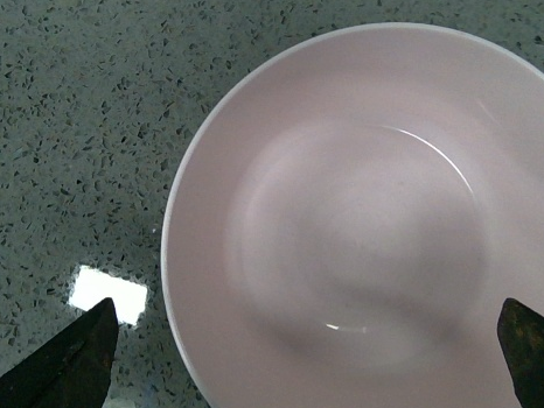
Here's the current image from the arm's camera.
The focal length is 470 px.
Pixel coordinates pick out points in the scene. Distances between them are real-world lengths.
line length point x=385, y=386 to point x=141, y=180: 0.103 metres
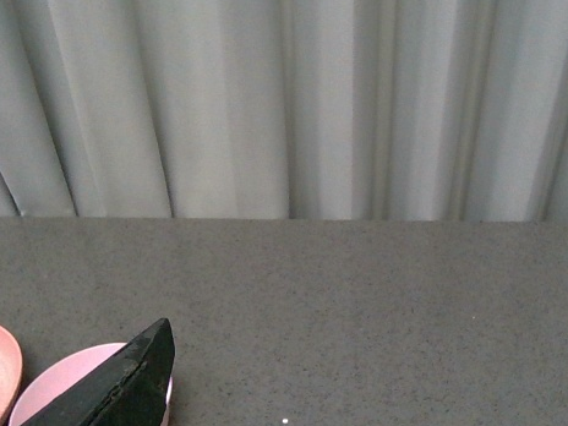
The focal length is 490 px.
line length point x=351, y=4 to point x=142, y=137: 0.320 metres
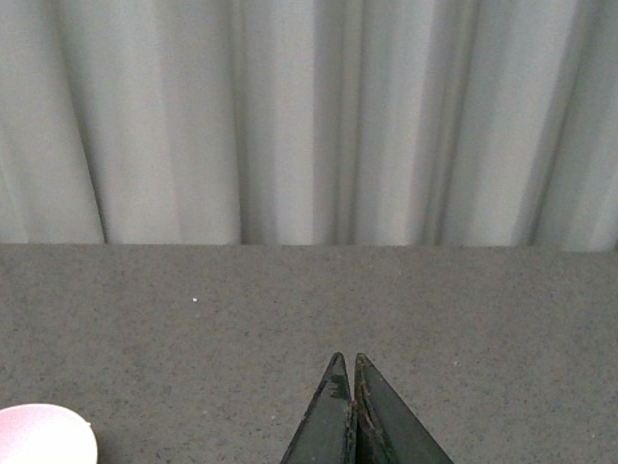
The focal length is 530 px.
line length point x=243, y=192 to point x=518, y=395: 0.391 metres
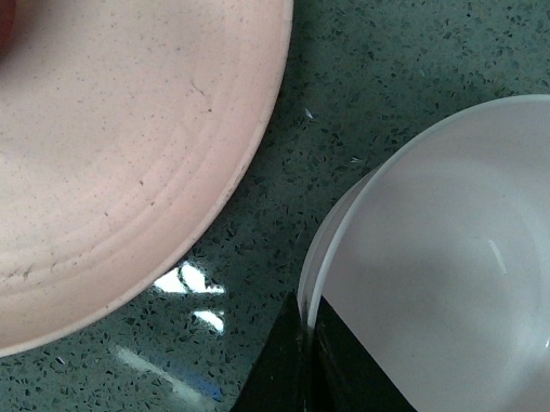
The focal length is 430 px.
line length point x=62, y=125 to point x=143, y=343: 0.081 metres
